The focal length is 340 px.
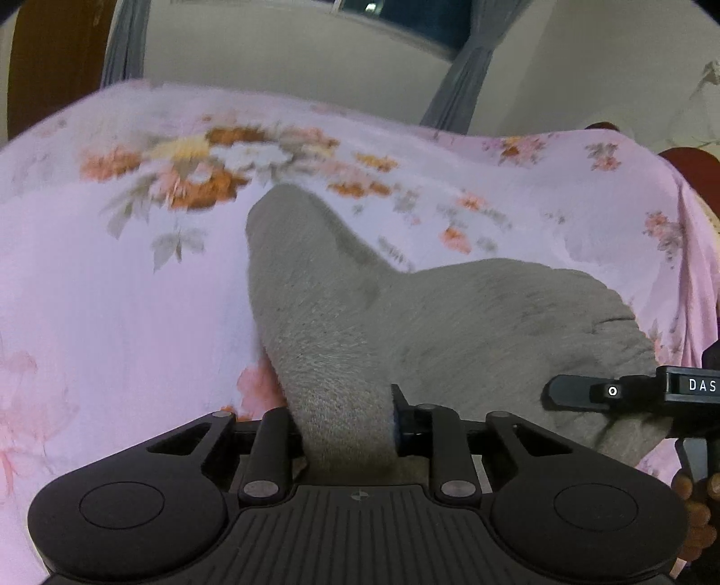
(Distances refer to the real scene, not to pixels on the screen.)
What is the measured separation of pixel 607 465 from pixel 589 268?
704mm

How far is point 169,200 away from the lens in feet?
1.087

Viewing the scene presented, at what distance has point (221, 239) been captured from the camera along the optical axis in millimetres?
308

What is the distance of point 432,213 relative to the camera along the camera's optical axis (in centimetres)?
50.9

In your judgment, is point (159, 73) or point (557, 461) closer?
point (557, 461)

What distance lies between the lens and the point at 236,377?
20.9 cm

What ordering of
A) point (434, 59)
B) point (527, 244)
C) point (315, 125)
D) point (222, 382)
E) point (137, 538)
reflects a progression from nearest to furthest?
point (137, 538), point (222, 382), point (527, 244), point (315, 125), point (434, 59)

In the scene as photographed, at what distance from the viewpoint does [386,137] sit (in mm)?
814

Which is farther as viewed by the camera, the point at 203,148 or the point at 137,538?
the point at 203,148

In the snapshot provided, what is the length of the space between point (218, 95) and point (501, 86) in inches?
68.61

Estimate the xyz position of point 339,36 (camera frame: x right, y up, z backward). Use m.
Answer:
(-0.108, 1.458, -1.343)

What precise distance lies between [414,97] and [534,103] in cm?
74.6

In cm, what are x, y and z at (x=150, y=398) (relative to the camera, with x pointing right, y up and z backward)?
(-13.1, -5.5, -17.6)

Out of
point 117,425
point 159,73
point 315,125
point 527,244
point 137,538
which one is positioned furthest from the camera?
point 159,73

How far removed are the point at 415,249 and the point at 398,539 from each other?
385mm

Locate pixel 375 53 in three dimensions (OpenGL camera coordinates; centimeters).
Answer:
(8.4, 141.2, -144.4)

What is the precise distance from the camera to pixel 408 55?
1475mm

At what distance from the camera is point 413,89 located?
1.628 metres

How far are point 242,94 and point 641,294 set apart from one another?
46.98 inches

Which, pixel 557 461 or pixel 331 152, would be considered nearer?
pixel 557 461

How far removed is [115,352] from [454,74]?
6.757 feet

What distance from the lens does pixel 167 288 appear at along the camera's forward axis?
0.244m

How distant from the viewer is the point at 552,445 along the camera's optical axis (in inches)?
2.92
